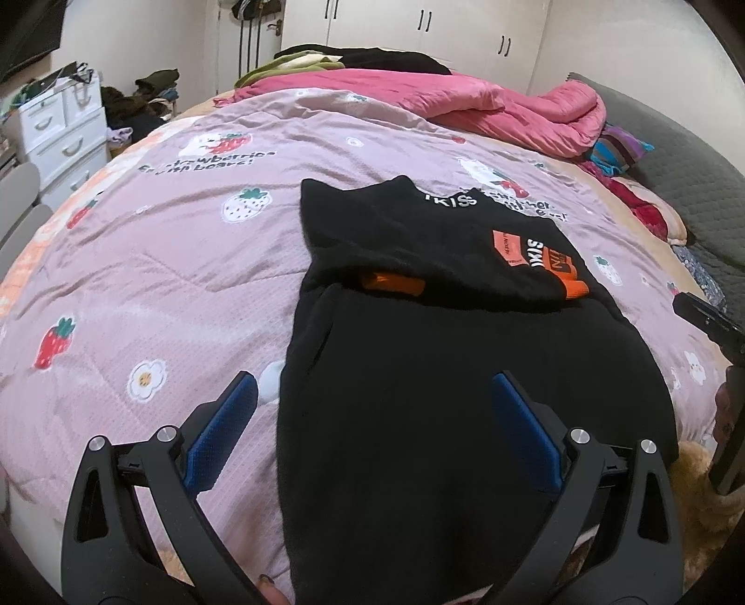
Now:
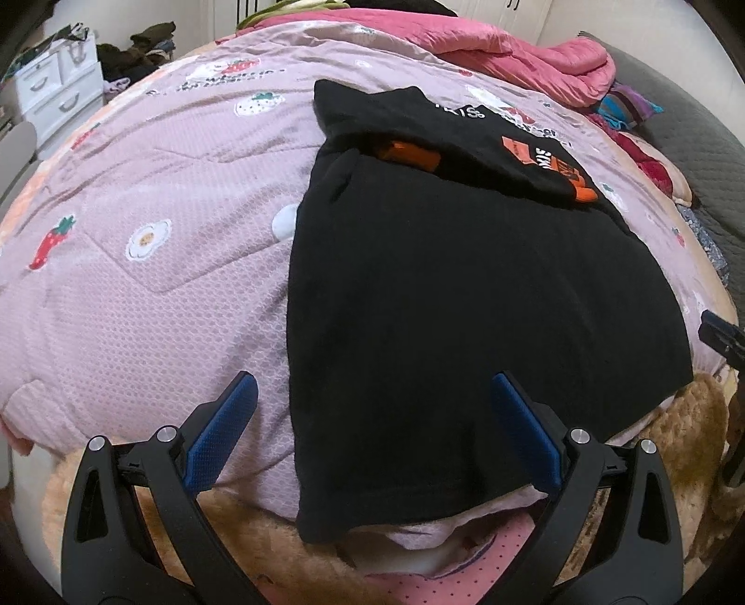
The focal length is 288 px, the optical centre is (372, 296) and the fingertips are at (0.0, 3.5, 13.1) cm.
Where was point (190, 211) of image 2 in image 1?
[182, 355]
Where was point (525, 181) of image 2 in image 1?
[514, 294]
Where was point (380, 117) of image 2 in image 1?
[365, 235]
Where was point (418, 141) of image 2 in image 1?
[402, 270]
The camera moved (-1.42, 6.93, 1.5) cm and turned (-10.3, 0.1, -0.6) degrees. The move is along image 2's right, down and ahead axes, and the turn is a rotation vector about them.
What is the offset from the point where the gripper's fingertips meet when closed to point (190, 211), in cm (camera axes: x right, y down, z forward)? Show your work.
In image 1: (182, 355)
Lens distortion: too large to triangulate
Estimated depth ≈ 16.3 cm
Right of the camera ≈ -12.5 cm
Down from the camera ≈ -5.9 cm
Offset = (right, down, depth) - fingertips = (-12.5, -5.9, 16.3) - (0.0, 3.5, 13.1) = (-12.5, -9.4, 3.2) cm
Is that point where the fingertips would close? no
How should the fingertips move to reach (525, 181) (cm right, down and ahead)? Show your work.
In image 1: (514, 294)
Lens distortion: too large to triangulate
Estimated depth ≈ 24.4 cm
Right of the camera ≈ 15.6 cm
Down from the camera ≈ -11.6 cm
Offset = (right, down, depth) - fingertips = (15.6, -11.6, 24.4) - (0.0, 3.5, 13.1) = (15.6, -15.1, 11.3) cm
Is that point where the fingertips would close? no
